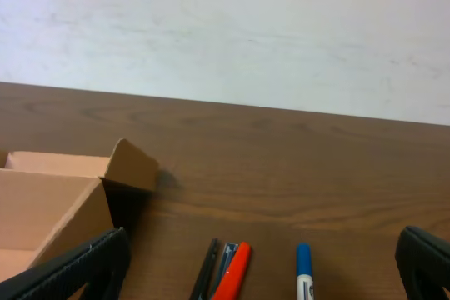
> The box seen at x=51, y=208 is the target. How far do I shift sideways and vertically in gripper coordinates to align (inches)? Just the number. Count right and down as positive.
-7.1, 2.9
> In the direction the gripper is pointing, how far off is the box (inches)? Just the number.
4.6
